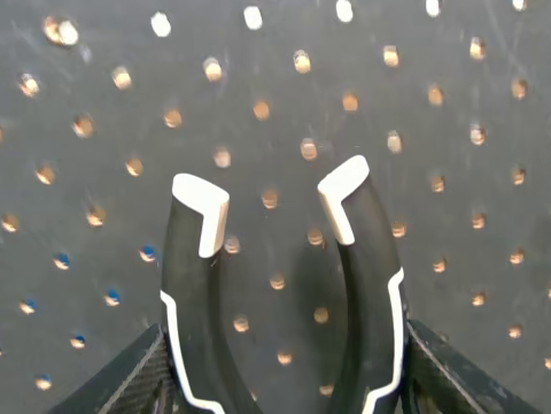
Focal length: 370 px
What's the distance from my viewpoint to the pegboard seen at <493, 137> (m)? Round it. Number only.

0.11

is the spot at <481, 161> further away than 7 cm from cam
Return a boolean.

true

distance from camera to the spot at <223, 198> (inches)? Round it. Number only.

3

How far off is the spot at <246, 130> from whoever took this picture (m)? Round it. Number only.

0.11

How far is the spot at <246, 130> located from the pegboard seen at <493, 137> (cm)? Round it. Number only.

8

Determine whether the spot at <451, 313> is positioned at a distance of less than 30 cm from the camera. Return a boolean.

true

